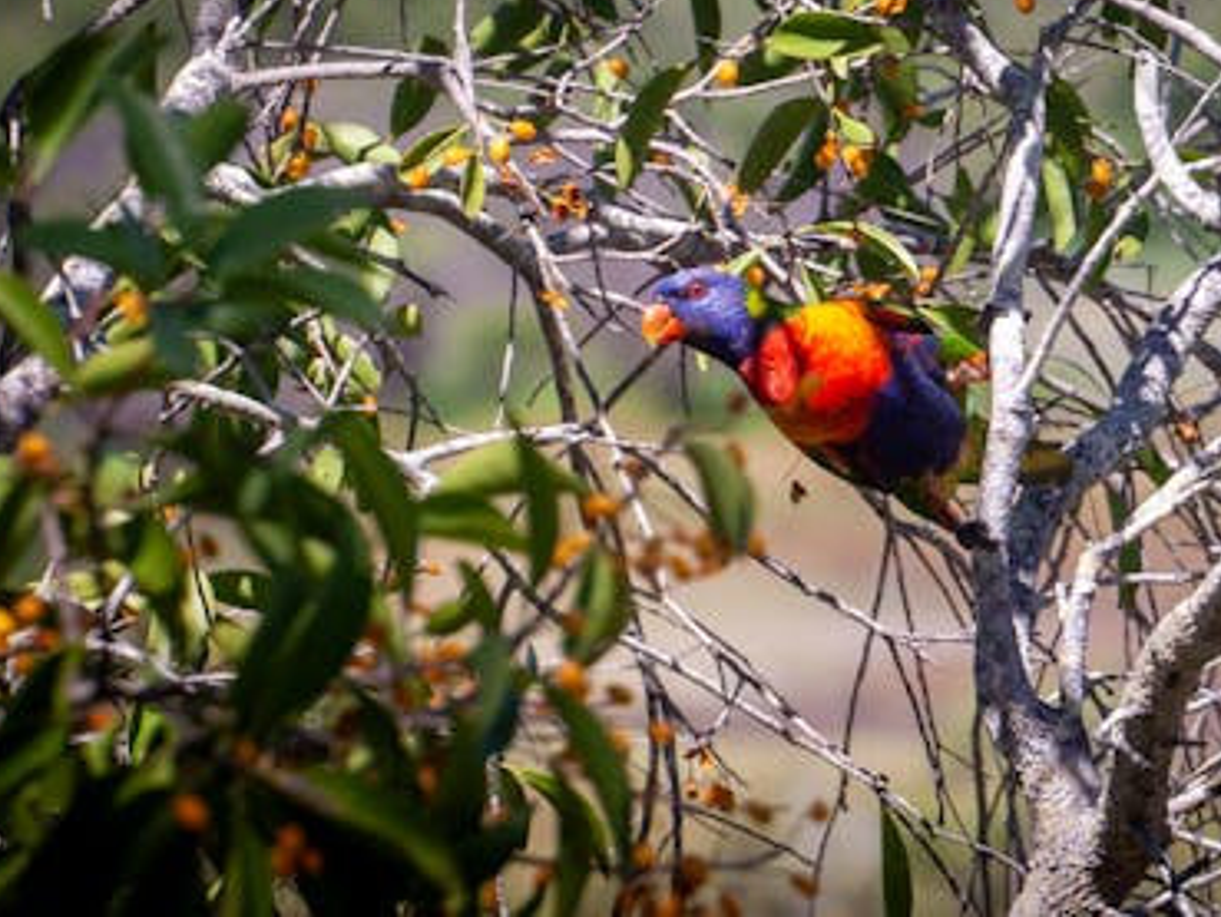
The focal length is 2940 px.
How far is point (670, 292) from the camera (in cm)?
143.4
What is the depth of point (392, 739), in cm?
96.5
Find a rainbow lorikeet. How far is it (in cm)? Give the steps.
Pixel: (832, 382)
Opposite edges: (666, 279), (961, 461)
Apparent size = sqrt((961 - 666)**2 + (461 - 279)**2) = 347 px
True size ~ 17.0 cm
Depth = focal length * true size / apparent size = 2940 * 17.0 / 347 = 144.0 cm
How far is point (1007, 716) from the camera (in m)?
1.209
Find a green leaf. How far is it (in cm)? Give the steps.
Pixel: (299, 597)
Opposite edges: (263, 736), (306, 481)
Apparent size = sqrt((306 - 263)**2 + (736 - 481)**2) = 259 px
True size ~ 8.0 cm
Depth = focal length * true size / apparent size = 2940 * 8.0 / 259 = 90.8 cm
